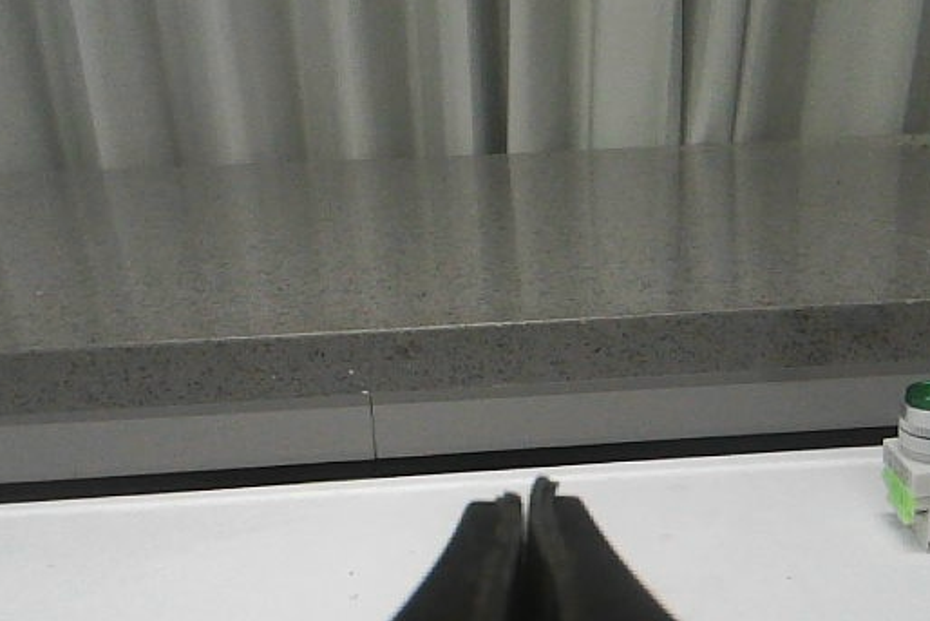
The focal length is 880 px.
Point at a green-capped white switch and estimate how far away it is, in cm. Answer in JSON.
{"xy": [929, 468], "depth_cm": 43.2}
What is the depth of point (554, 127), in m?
1.093
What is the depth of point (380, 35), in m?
1.033
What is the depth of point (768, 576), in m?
0.434
